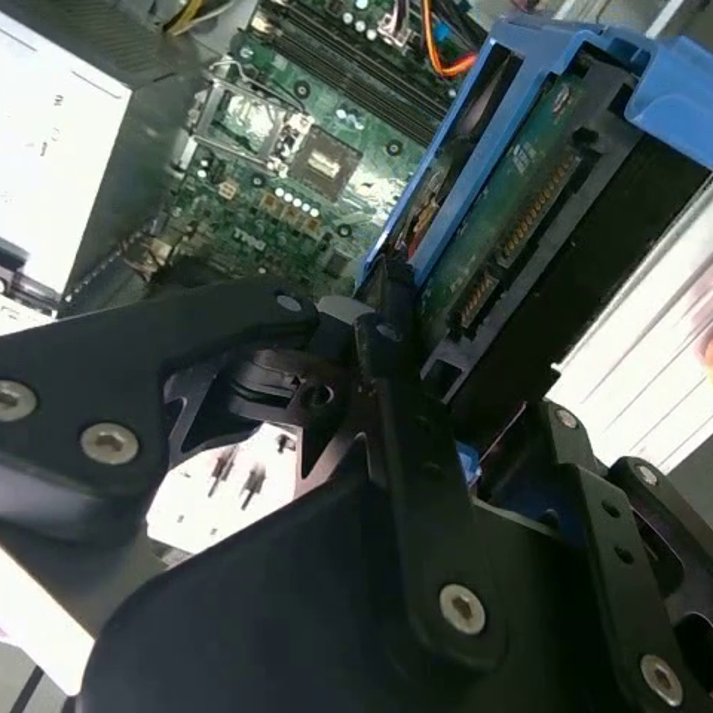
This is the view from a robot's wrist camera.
Estimate the processor chip @ x=324, y=164's real width, not how big it looks in the image. Roughly is fine. Tell me briefly.
Answer:
The processor chip @ x=324, y=164: about 41mm.
